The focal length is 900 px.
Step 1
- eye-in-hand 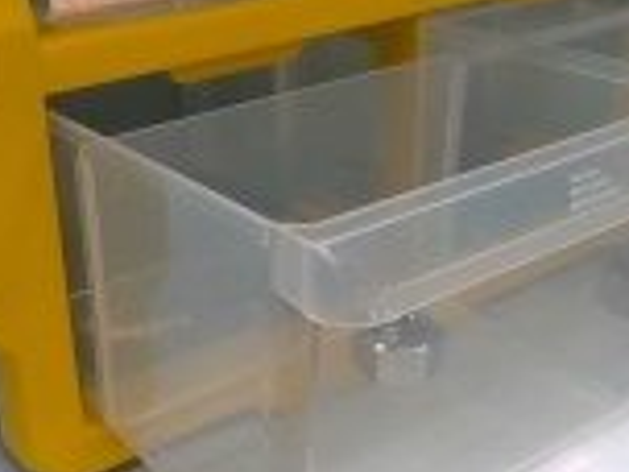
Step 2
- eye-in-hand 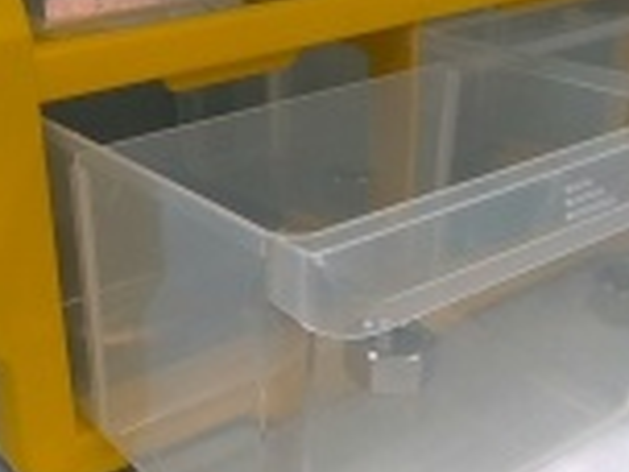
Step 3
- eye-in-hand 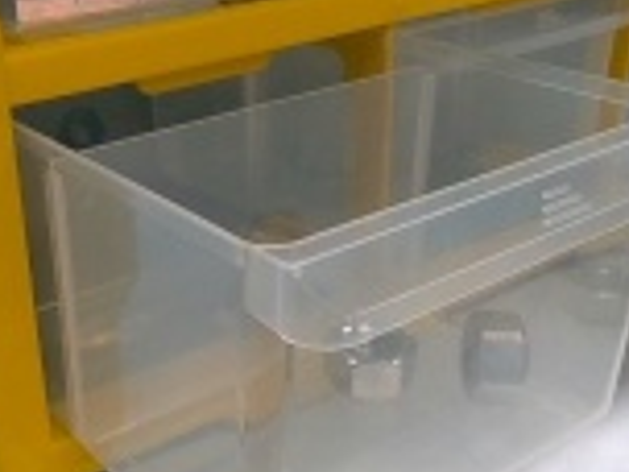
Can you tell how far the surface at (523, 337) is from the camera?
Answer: 198 mm
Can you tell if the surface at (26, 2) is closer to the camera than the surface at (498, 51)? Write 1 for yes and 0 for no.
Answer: 1
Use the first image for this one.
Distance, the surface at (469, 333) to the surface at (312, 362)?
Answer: 41 mm
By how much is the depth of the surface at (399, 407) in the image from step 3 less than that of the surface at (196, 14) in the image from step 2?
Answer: 34 mm
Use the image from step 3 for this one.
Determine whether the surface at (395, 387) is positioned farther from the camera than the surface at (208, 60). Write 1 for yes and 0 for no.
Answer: 0
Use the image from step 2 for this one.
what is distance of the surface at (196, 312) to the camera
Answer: 167 mm
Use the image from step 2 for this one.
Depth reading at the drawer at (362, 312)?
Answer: 140 mm
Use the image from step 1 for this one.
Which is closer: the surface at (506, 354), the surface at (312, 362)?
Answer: the surface at (312, 362)
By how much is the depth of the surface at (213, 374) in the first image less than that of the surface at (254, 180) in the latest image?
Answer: 75 mm
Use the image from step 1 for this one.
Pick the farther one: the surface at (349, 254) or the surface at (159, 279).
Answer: the surface at (159, 279)
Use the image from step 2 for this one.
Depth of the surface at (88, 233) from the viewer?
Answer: 187 mm
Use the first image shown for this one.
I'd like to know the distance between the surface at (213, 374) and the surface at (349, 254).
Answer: 48 mm
